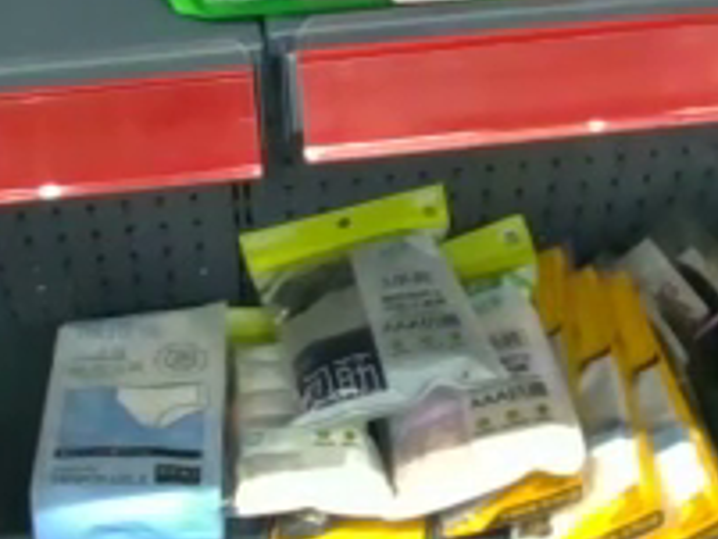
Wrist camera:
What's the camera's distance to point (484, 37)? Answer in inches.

16.1 inches

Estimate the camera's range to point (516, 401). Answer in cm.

73.0 centimeters

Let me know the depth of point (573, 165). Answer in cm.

84.7 centimeters

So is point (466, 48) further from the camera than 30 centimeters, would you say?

Yes

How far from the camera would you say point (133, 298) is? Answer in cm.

85.8 centimeters

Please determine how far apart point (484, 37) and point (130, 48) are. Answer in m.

0.122 meters

